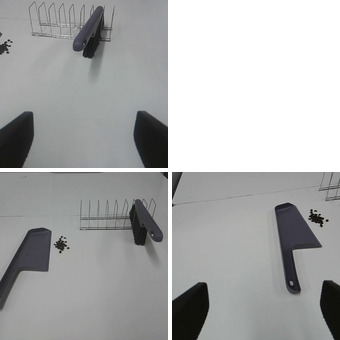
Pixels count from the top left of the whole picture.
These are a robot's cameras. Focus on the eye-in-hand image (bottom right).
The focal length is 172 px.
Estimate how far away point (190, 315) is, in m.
0.09
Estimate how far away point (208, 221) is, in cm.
58.7
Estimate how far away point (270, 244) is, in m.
0.50
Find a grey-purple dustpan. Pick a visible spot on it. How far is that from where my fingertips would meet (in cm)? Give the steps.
Where the fingertips would meet: pixel (264, 293), depth ≈ 12.1 cm
Grey-purple dustpan: pixel (292, 239), depth ≈ 50.4 cm
Forward = object depth − fingertip depth = 50.4 − 12.1 = 38.3 cm
Right of the fingertips ≈ 8.4 cm
Down from the fingertips ≈ -5.9 cm
Distance = √(forward² + right² + down²) = √(38.3² + 8.4² + (-5.9)²) = 39.7 cm
